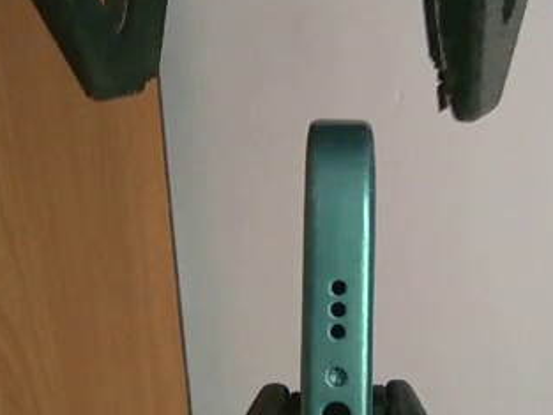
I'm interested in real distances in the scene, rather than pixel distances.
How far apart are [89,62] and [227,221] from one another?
18.23 inches

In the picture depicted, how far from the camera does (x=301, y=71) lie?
56.0 centimetres

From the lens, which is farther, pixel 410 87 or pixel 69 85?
pixel 410 87

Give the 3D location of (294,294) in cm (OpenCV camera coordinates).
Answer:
(1.5, 7.2, 58.2)

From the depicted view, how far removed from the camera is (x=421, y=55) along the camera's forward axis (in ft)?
1.715

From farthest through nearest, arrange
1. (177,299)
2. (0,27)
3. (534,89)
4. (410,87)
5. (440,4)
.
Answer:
(177,299) → (410,87) → (534,89) → (0,27) → (440,4)

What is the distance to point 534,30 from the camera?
0.491 meters

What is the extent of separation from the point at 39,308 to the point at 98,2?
1.072 ft

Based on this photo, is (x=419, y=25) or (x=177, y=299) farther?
(x=177, y=299)

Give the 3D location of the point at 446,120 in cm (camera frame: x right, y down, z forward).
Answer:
(13.0, -6.6, 52.1)

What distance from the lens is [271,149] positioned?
0.577m

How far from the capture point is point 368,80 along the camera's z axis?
540 millimetres

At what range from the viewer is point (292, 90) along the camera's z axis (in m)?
0.565

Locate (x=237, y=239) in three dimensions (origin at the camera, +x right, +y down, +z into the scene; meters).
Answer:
(-0.032, 0.027, 0.596)

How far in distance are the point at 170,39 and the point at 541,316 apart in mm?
380

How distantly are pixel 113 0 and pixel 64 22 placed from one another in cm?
1.8

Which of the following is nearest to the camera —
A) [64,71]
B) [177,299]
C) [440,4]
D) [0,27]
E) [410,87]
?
[440,4]

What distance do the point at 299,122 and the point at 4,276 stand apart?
0.260 meters

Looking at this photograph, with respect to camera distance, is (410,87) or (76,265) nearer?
(76,265)

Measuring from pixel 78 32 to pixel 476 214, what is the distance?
1.423ft

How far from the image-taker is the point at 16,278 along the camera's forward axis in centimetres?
41.2

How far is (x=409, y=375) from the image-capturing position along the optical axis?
1.811 feet

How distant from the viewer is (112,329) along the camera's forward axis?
19.48 inches
